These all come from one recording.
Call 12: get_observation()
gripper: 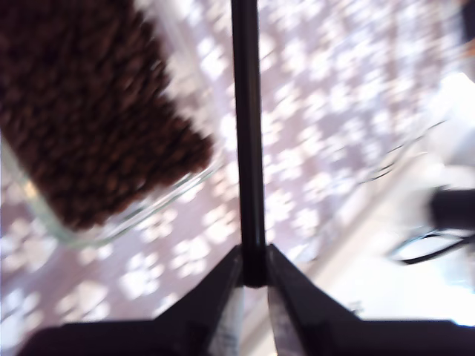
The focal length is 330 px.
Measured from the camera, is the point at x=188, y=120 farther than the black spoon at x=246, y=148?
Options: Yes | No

Yes

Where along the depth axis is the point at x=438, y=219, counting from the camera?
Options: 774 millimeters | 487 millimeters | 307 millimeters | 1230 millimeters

487 millimeters

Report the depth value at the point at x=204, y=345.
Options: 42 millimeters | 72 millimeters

72 millimeters

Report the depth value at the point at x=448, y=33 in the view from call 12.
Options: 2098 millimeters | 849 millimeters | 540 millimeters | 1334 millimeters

540 millimeters

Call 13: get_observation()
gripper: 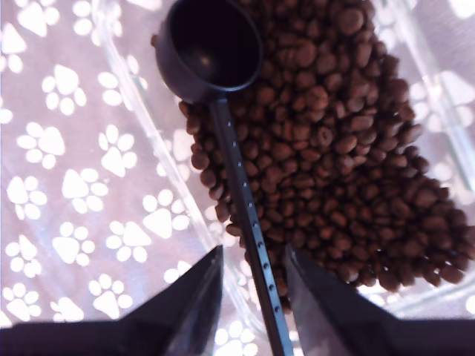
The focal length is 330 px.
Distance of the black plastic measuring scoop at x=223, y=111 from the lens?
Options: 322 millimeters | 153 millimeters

153 millimeters

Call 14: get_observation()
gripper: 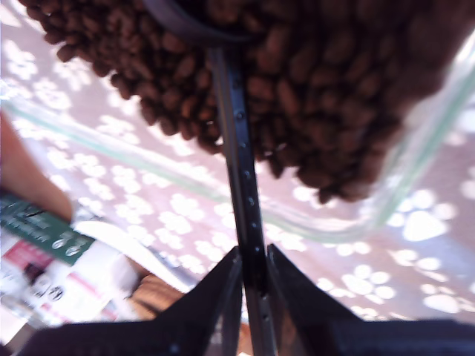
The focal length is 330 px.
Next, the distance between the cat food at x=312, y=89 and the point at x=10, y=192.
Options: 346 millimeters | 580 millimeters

580 millimeters

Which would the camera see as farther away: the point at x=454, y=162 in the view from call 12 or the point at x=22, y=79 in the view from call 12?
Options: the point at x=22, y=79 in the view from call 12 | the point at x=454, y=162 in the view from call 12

the point at x=454, y=162 in the view from call 12

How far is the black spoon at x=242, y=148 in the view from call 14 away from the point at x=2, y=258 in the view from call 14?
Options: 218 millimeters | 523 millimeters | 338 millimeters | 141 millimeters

523 millimeters

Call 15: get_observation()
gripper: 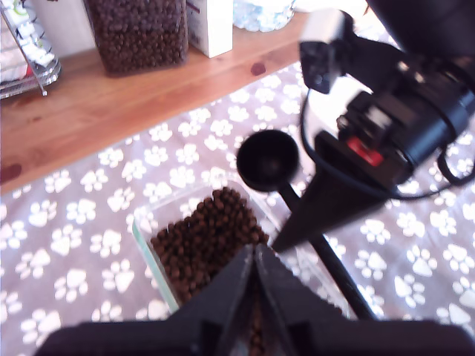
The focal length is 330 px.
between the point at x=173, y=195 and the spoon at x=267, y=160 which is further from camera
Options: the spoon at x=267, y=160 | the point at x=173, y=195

the point at x=173, y=195

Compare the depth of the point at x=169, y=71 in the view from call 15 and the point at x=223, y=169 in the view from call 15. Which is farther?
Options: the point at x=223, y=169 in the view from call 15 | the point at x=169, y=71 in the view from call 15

the point at x=169, y=71 in the view from call 15

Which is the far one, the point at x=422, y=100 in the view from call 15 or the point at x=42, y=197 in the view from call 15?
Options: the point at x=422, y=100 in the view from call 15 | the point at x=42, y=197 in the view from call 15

the point at x=42, y=197 in the view from call 15

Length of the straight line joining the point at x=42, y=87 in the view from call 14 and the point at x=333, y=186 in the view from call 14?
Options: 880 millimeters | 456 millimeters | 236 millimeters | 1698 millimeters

236 millimeters

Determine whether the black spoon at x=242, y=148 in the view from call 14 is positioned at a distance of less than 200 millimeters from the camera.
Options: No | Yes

Yes

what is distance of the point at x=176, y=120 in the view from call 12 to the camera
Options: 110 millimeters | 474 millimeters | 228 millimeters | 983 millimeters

228 millimeters

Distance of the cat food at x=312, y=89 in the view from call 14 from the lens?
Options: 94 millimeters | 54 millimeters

94 millimeters

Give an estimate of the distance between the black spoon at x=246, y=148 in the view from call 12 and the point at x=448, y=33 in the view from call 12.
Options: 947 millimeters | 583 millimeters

583 millimeters

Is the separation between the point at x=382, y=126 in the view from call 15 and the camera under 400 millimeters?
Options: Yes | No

Yes

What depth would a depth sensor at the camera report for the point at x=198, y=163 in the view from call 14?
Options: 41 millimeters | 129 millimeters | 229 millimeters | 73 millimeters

229 millimeters

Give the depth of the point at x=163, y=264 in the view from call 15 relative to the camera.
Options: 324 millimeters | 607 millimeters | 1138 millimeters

324 millimeters

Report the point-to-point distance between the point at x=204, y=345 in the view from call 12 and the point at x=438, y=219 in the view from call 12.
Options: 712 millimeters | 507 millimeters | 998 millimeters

507 millimeters

